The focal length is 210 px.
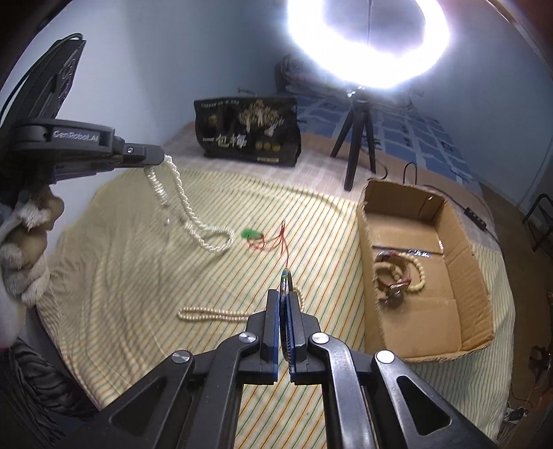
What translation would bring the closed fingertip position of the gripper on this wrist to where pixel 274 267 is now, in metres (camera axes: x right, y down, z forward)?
(-0.006, 0.000, 0.149)

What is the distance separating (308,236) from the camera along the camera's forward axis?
312mm

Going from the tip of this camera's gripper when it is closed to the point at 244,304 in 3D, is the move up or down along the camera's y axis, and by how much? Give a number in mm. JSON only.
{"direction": "down", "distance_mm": 42}

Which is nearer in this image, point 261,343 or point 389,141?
point 261,343

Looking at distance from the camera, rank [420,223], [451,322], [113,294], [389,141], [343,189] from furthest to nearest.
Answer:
[389,141]
[343,189]
[420,223]
[113,294]
[451,322]

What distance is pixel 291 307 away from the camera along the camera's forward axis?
0.327 feet

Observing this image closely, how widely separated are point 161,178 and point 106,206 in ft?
0.500

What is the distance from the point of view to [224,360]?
60 mm

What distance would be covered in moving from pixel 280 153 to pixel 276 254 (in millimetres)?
232

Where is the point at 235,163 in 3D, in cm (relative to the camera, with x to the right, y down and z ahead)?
(-9.5, -16.8, 44.4)

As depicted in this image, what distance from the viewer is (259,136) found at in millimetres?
403

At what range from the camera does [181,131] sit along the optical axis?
58.4cm

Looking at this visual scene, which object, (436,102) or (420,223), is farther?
(436,102)

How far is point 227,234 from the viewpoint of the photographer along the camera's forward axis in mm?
316

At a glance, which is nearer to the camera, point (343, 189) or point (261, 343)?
point (261, 343)

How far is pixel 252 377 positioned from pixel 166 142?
2.260 feet

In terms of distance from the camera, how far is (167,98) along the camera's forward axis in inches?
18.81

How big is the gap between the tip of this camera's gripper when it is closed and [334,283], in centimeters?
15.1

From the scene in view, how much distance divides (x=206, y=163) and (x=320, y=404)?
49.4 cm

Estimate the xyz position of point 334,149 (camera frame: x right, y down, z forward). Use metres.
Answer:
(0.131, -0.211, 0.455)

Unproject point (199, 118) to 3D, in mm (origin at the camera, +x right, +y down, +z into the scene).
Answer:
(-181, -277, 405)

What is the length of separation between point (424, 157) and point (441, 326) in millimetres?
587

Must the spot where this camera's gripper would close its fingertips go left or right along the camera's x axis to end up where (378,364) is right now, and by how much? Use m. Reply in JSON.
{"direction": "right", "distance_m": 0.032}

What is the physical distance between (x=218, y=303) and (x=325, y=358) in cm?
20.6

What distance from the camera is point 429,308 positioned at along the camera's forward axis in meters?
0.222

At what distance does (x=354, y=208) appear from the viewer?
348mm

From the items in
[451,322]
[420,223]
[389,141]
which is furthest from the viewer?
[389,141]
